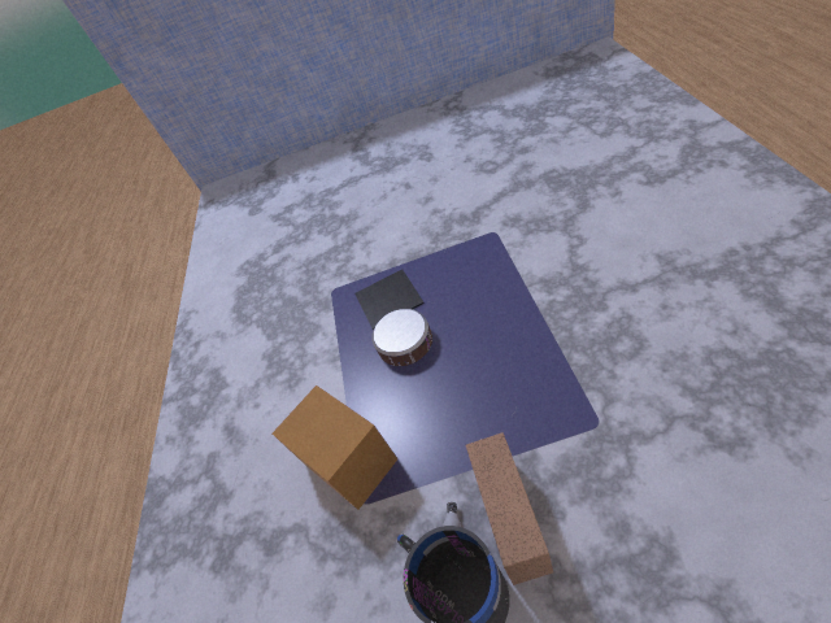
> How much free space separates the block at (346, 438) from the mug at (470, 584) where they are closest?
8.7 centimetres
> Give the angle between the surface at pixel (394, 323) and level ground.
0°
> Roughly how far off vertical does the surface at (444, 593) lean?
90°
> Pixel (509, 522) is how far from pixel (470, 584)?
9.4 centimetres
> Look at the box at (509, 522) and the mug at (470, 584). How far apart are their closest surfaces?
0.6 centimetres
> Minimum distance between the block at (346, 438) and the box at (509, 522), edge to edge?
10.2 centimetres
